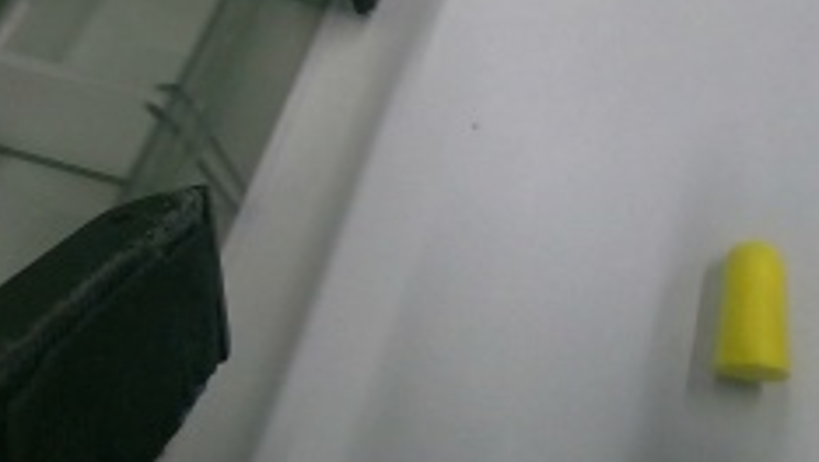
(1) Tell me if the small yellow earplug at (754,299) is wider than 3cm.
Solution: no
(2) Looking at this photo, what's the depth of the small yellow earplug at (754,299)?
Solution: 13.3cm
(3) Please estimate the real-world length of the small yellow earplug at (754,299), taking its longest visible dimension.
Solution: 2.5cm
